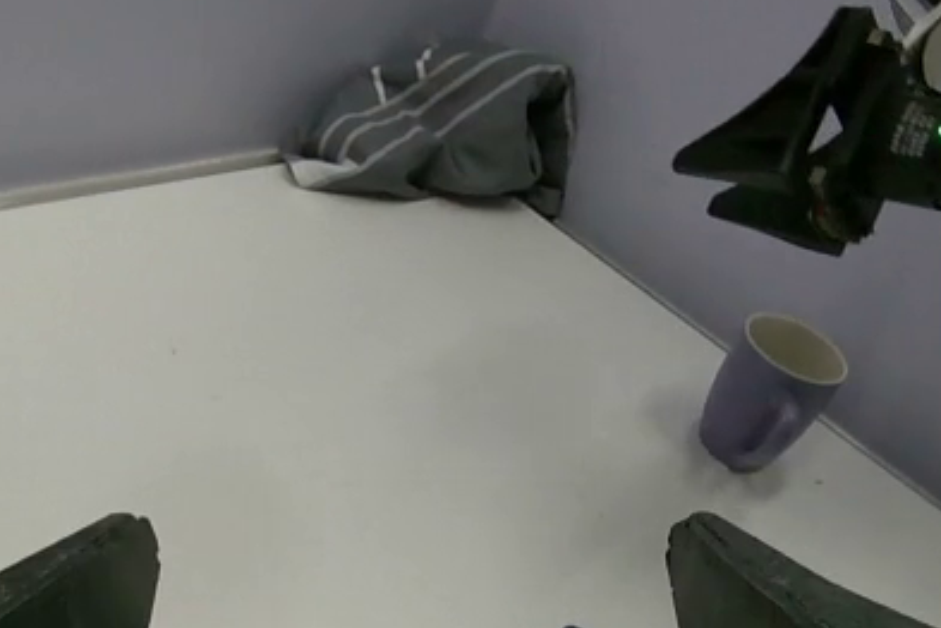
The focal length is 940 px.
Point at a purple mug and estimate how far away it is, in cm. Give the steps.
Location: (779, 379)
Endpoints: (719, 461), (810, 329)
Apparent span = sqrt((810 - 719)^2 + (461 - 329)^2) = 160 px
Physical span ≈ 12.1 cm
Depth = focal length * physical span / apparent span = 940 * 12.1 / 160 = 71.1 cm
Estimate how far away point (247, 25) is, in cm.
77.7
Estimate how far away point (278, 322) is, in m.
0.68
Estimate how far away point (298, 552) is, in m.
0.53
